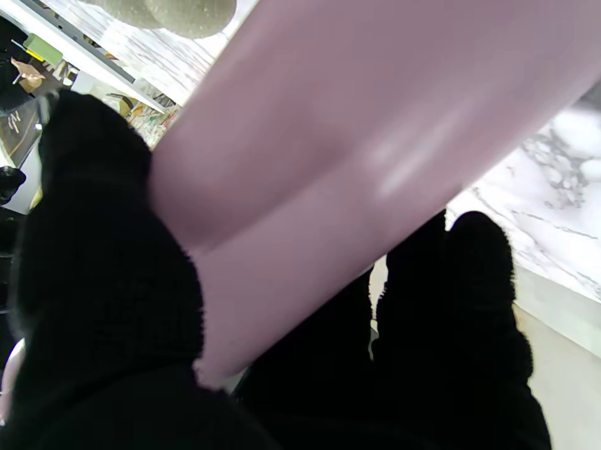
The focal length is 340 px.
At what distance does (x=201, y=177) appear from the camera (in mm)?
82

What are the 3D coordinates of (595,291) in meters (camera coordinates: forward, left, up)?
(0.262, -0.245, -0.055)

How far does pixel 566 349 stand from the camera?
398 mm

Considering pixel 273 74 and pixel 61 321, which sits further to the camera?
pixel 273 74

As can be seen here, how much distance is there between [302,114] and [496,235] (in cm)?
6.9

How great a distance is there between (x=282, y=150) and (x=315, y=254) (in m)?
0.029

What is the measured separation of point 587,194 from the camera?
0.154 meters

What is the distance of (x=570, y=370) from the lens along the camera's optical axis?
1.278 ft

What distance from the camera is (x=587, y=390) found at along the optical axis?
0.375 metres

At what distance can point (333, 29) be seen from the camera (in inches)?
2.75

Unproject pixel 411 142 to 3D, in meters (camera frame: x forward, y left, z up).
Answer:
(0.078, -0.026, 0.019)

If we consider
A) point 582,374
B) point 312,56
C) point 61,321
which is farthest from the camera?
point 582,374

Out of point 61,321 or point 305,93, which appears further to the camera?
point 305,93

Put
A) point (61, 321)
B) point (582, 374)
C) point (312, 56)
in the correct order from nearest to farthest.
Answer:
point (61, 321) < point (312, 56) < point (582, 374)

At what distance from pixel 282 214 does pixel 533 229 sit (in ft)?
0.734

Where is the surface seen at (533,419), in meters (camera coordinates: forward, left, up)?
(0.083, -0.061, -0.051)

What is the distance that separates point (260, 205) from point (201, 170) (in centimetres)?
1.6

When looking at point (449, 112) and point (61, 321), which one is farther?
point (449, 112)

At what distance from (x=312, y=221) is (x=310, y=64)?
0.035 m

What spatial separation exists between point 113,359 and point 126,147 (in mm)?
52

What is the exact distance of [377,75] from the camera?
0.072 m

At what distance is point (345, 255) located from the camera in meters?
0.093

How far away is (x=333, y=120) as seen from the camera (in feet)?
0.249
